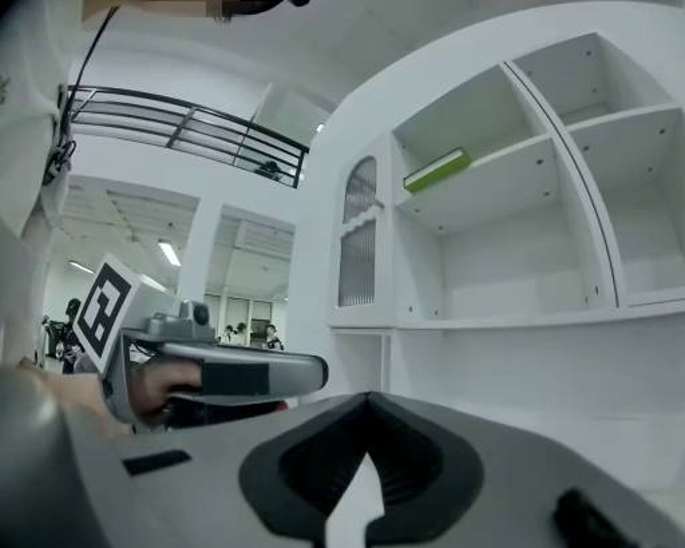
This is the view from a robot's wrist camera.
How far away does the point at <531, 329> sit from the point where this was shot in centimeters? 36.4
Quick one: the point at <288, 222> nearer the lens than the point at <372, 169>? No
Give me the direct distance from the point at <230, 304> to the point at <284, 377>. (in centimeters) 608.0
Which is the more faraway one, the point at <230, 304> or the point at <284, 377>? point at <230, 304>
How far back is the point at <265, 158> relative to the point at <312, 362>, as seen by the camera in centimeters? 235.1
